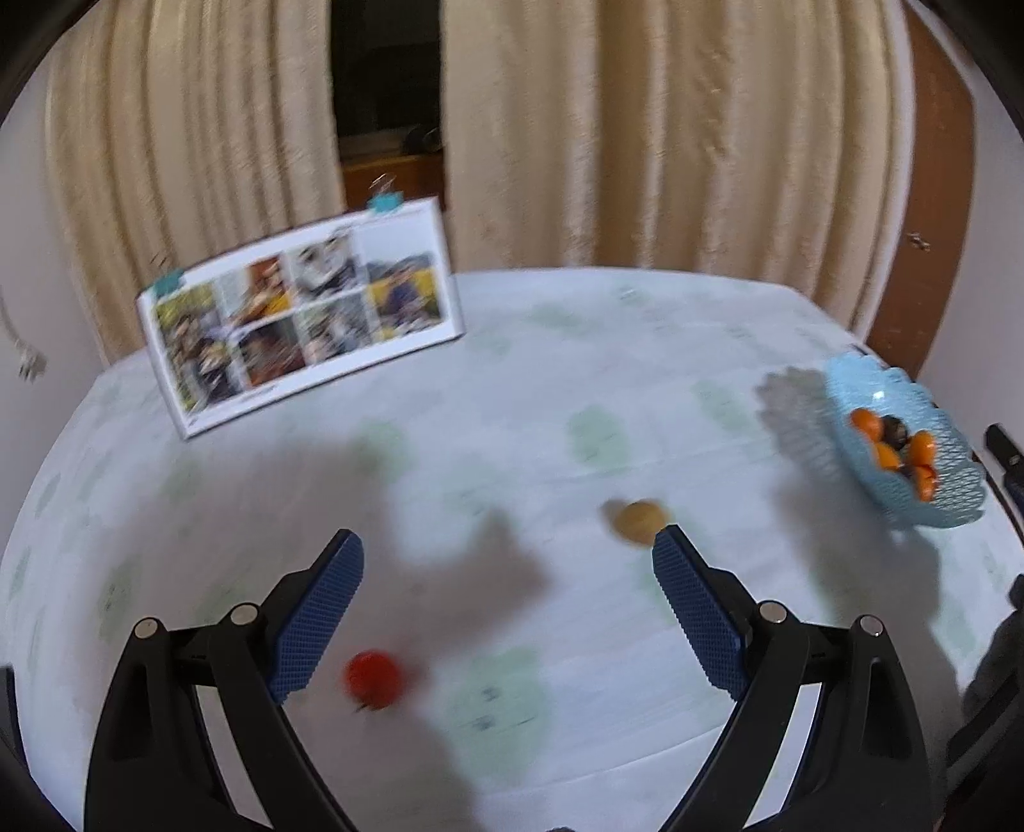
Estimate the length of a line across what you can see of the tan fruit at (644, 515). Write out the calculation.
Real span: about 2.6 cm
Endpoints: (627, 539), (655, 501)
Span in pixels = sqrt((655 - 627)^2 + (539 - 501)^2) = 47 px
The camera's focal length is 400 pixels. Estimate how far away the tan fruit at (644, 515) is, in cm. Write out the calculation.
Distance = focal length * real span / span in pixels = 400 * 2.6 / 47 = 22.1 cm
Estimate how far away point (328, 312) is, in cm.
31.1
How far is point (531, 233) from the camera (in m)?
0.627
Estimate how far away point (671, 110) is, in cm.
52.2
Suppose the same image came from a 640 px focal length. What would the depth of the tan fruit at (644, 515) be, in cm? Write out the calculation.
Distance = focal length * real span / span in pixels = 640 * 2.6 / 47 = 35.4 cm
